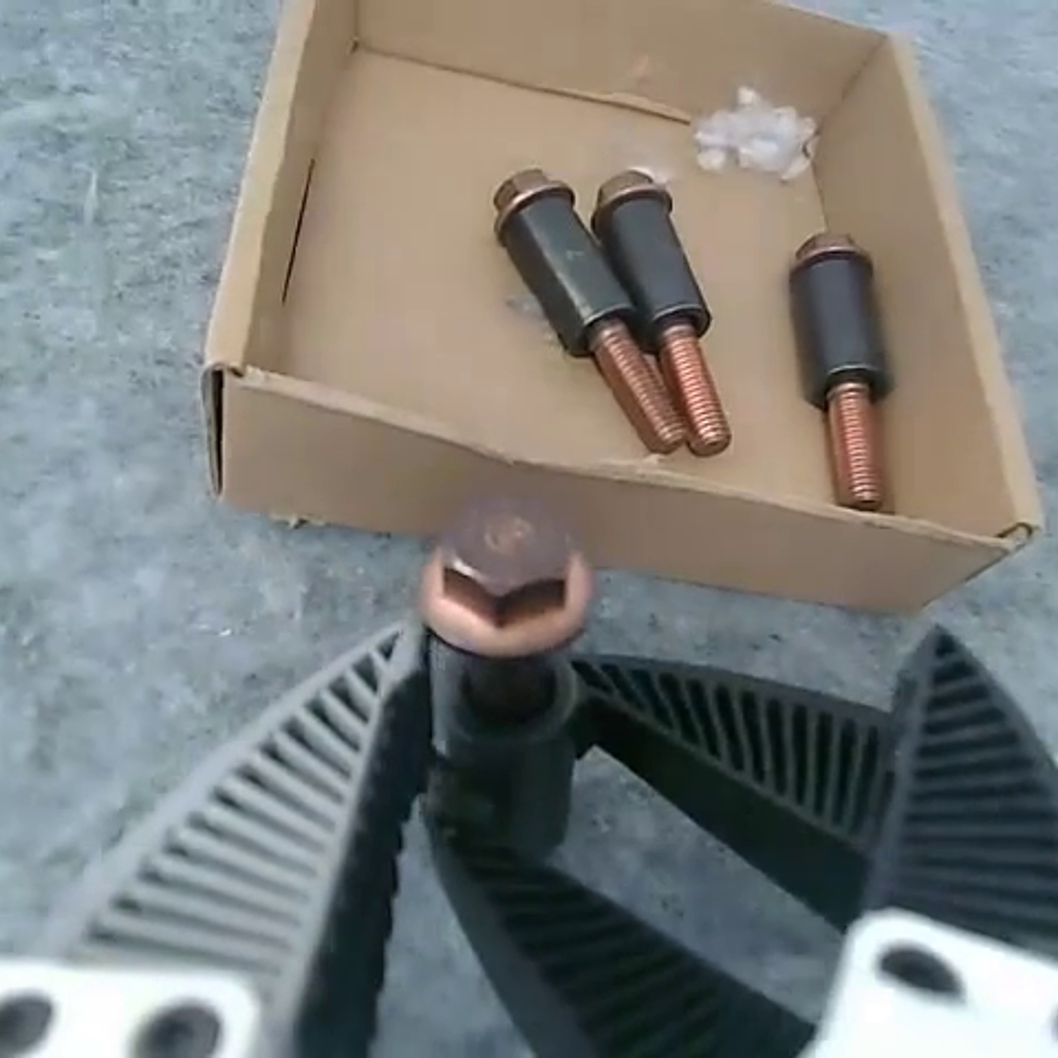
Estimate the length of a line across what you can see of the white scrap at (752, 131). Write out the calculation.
Physical size ≈ 3.3 cm
Endpoints: (697, 124), (813, 139)
Apparent size = √((813 - 697)² + (139 - 124)²) = 117 px
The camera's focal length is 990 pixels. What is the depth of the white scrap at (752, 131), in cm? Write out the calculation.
Depth = focal length × physical size / apparent size = 990 × 3.3 / 117 = 27.9 cm
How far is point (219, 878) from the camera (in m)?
0.078
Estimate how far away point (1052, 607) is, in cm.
22.9
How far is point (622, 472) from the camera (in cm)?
17.0
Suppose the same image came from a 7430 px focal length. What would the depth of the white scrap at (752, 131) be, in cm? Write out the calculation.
Depth = focal length × physical size / apparent size = 7430 × 3.3 / 117 = 209.6 cm
